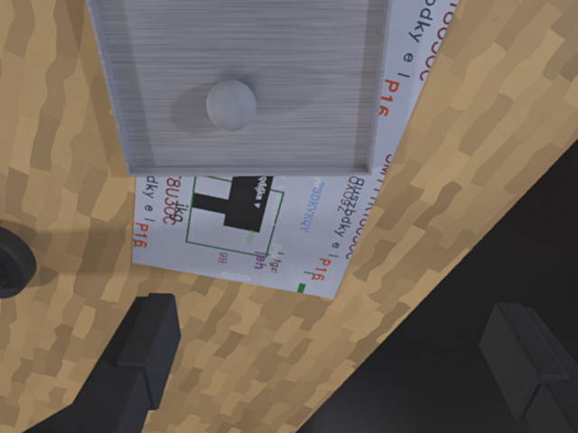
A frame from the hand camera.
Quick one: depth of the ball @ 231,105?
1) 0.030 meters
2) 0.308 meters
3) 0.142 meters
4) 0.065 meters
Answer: 2) 0.308 meters
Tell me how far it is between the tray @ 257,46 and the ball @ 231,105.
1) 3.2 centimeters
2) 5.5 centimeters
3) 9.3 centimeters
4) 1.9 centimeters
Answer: 2) 5.5 centimeters
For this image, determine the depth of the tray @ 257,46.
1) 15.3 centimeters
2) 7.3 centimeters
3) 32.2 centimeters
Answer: 3) 32.2 centimeters
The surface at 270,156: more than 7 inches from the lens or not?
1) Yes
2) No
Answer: 1) Yes
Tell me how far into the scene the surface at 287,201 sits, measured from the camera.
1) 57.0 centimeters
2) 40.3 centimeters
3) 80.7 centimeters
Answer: 2) 40.3 centimeters
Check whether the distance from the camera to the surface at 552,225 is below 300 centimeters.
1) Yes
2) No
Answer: 1) Yes
